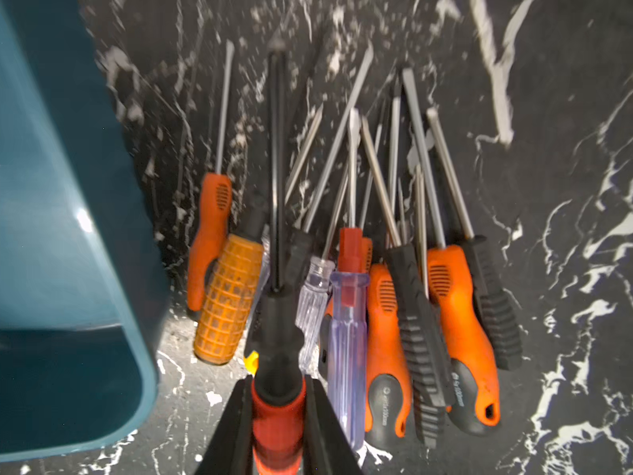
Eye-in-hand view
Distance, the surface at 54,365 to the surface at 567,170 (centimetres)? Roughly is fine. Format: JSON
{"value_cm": 32}

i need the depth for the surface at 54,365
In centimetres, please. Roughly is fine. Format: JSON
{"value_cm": 15}

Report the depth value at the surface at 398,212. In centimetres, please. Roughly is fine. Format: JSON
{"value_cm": 17}

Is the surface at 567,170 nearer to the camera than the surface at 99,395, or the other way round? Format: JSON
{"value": "surface at 99,395"}

